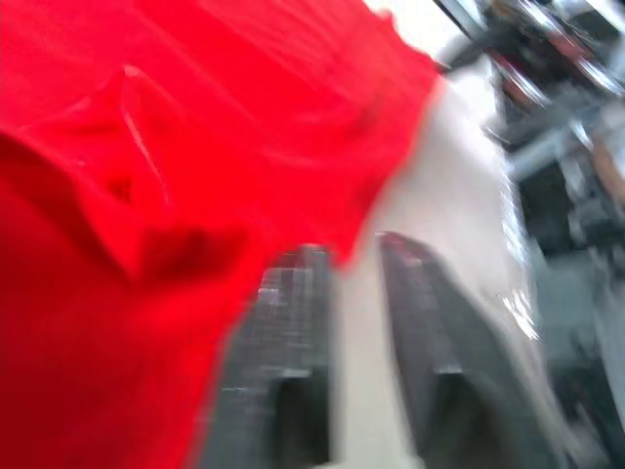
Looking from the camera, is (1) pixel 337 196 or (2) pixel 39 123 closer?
(2) pixel 39 123

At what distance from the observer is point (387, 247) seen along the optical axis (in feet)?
0.28

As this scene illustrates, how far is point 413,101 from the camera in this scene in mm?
291

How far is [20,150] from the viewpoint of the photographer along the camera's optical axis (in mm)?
106

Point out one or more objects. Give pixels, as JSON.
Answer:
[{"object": "t-shirt", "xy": [147, 176]}]

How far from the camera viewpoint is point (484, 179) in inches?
12.39

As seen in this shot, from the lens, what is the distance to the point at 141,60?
0.14 metres

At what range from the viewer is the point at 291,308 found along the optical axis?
0.07 m

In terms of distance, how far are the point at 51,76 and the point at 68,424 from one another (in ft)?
0.34

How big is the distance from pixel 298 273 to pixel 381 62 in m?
0.26

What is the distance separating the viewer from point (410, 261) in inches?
3.04

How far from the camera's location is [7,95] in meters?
0.11

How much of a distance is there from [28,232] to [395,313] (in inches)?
3.83

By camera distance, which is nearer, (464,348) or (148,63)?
(464,348)

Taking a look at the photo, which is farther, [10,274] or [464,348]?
[10,274]

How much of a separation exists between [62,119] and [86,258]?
0.04 meters

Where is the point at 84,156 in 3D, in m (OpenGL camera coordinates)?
(-0.067, 0.022, -0.111)

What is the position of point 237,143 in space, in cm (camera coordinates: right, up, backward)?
(-3.1, 3.6, -15.6)
